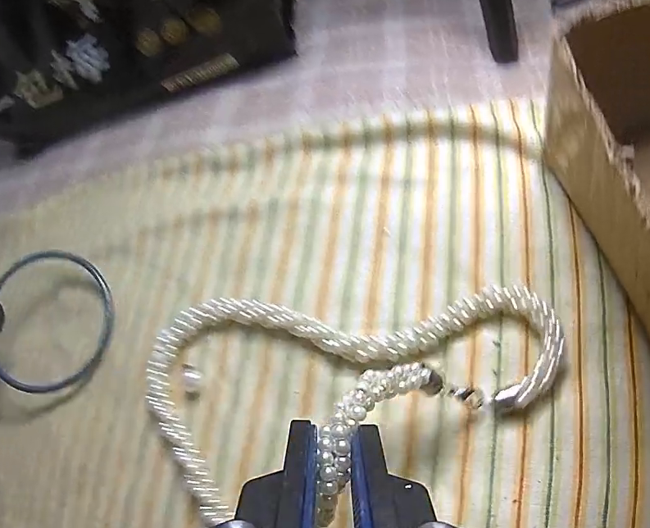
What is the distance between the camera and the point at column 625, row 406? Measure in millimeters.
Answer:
136 millimetres
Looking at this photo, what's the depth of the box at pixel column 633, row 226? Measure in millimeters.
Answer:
116 millimetres
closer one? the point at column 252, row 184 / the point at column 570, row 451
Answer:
the point at column 570, row 451
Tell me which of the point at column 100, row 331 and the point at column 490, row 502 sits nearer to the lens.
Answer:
the point at column 490, row 502
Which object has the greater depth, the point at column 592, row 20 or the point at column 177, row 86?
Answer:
the point at column 177, row 86
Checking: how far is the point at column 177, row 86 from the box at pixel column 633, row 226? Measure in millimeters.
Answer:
263 millimetres
